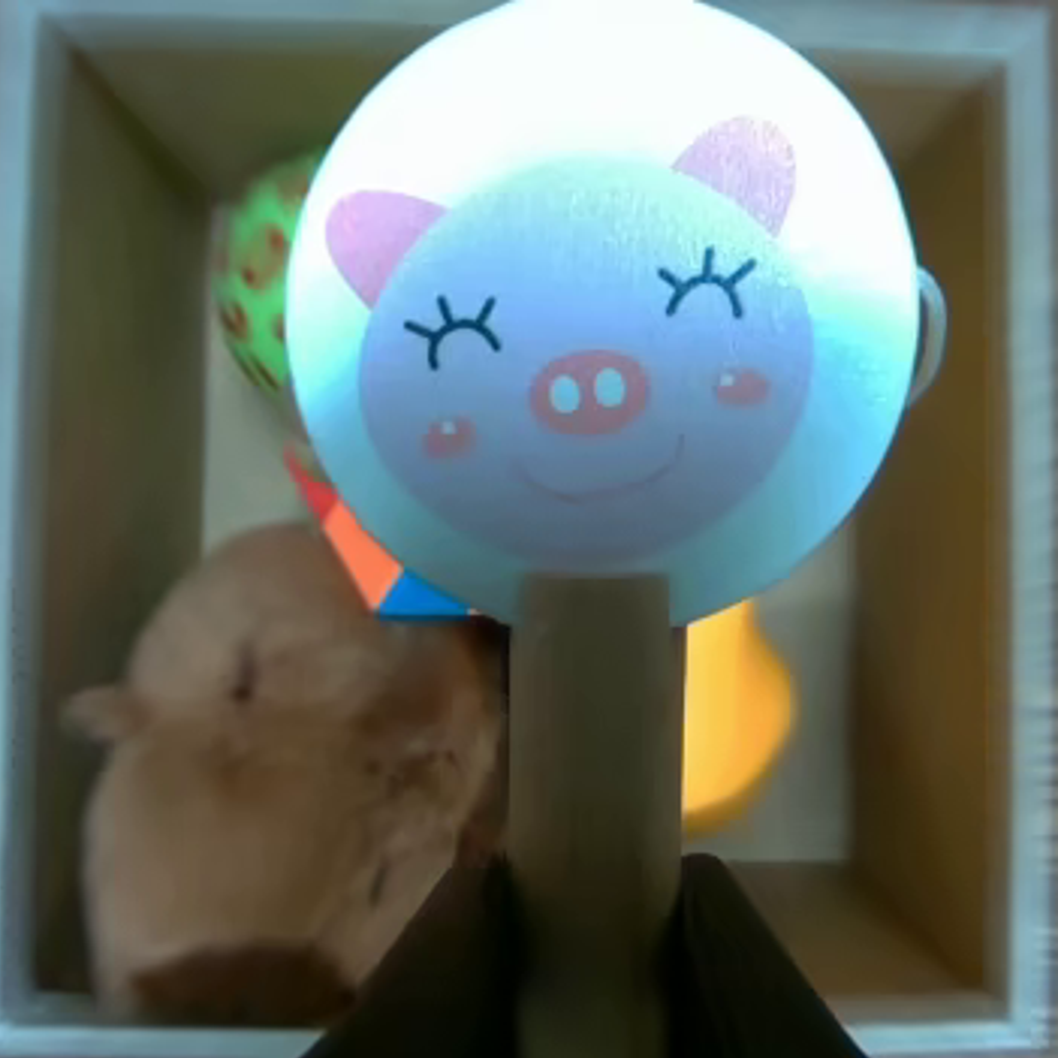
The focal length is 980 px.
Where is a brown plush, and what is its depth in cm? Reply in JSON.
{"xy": [299, 724], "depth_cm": 17.1}
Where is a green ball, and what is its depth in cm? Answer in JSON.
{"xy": [251, 260], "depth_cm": 20.9}
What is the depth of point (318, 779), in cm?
17.0
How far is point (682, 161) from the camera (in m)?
0.071
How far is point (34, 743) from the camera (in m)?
0.175
